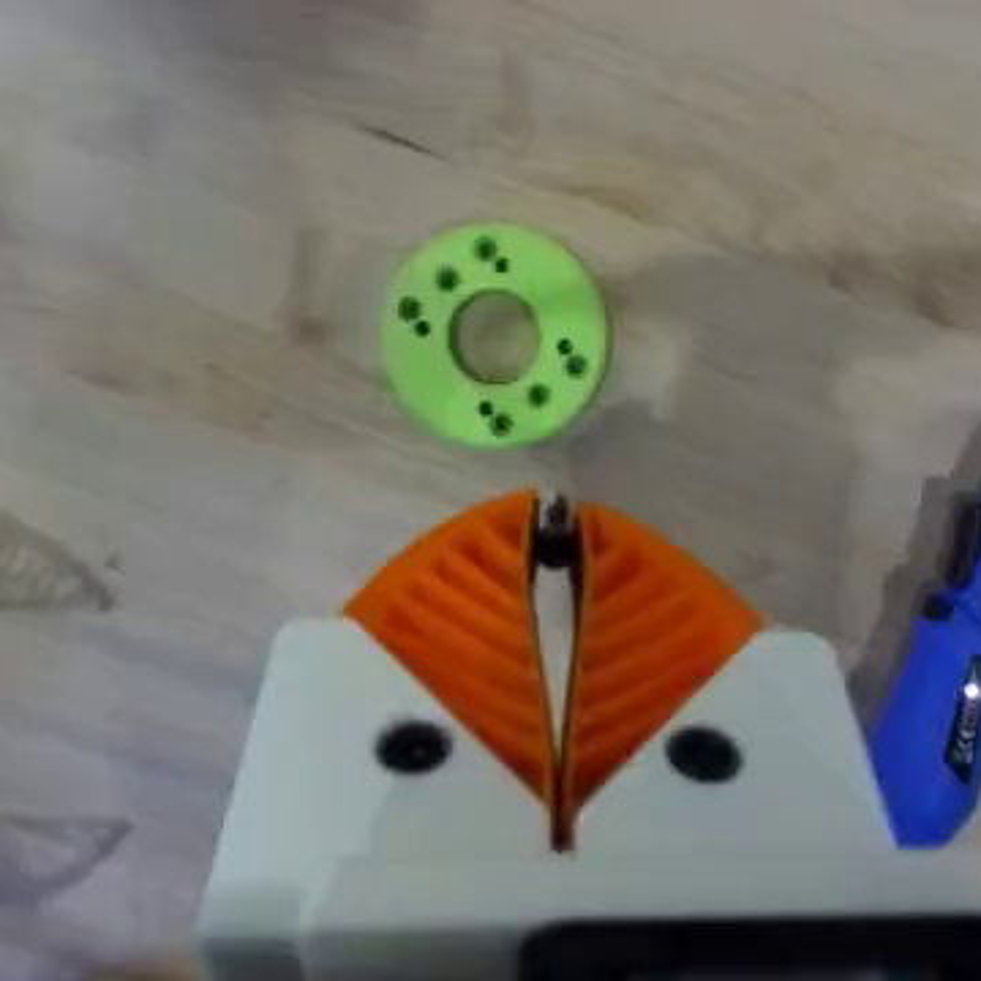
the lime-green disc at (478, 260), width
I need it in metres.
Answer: approximately 0.088 m
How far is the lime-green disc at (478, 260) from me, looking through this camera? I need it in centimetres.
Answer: approximately 38.9 cm
